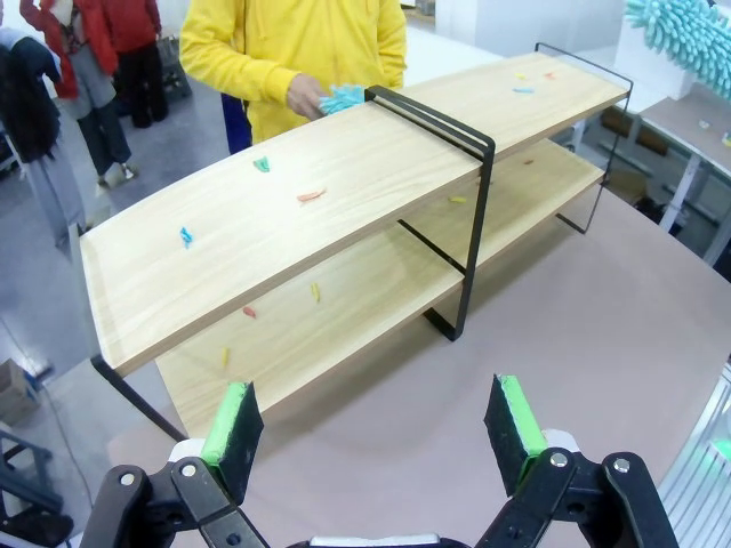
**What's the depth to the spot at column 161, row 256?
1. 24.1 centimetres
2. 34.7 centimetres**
2

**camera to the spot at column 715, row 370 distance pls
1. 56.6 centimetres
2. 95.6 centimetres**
1

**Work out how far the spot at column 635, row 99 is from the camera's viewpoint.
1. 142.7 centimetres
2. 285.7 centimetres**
1

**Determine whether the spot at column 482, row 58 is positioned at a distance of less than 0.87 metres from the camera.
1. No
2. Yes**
1

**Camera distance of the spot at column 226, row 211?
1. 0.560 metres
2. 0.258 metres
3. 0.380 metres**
3

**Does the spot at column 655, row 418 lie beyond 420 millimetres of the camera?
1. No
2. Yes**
2

